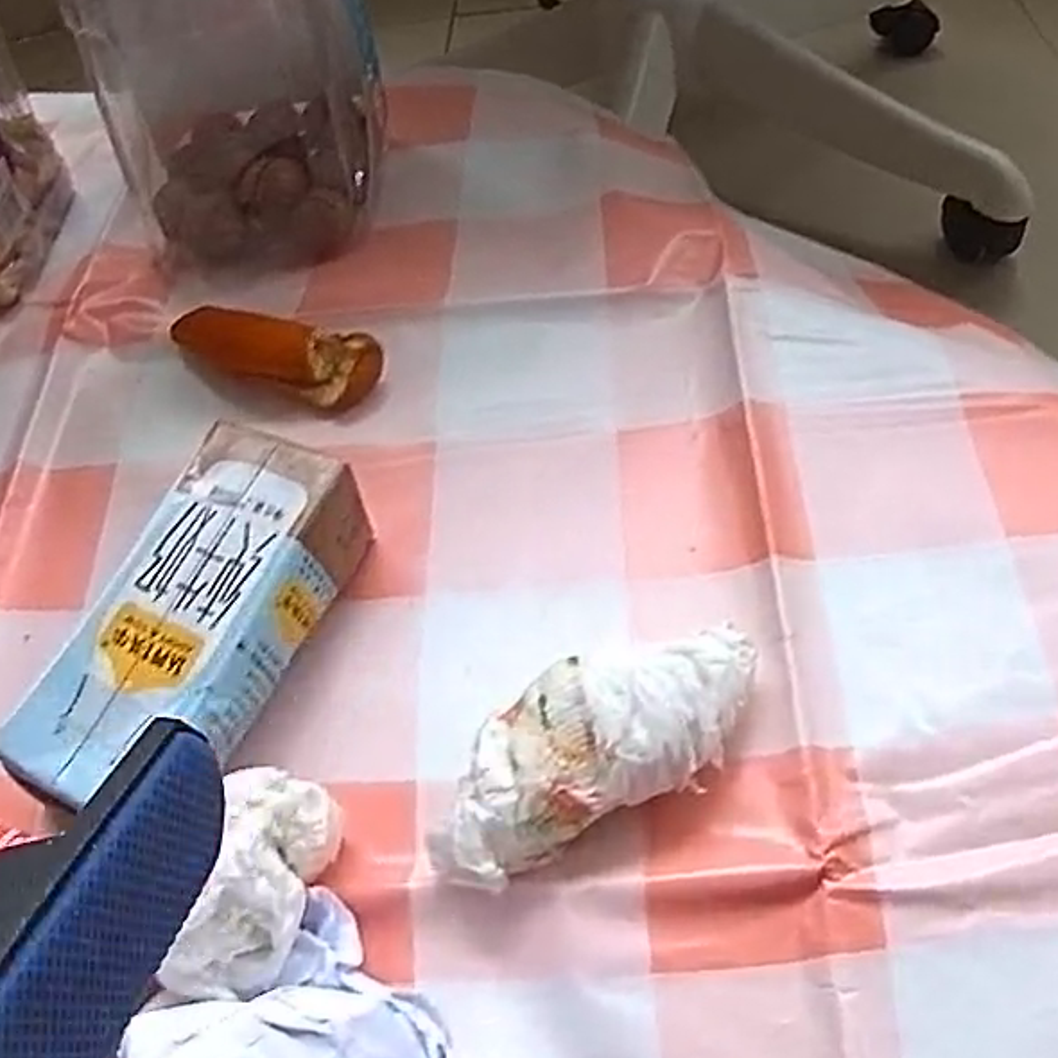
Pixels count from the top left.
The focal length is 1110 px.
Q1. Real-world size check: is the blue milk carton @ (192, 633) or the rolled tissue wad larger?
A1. blue milk carton

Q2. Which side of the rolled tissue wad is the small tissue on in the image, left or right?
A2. left

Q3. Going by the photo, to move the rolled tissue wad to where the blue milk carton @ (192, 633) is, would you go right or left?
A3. left

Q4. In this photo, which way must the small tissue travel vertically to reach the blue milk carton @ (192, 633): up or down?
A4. up

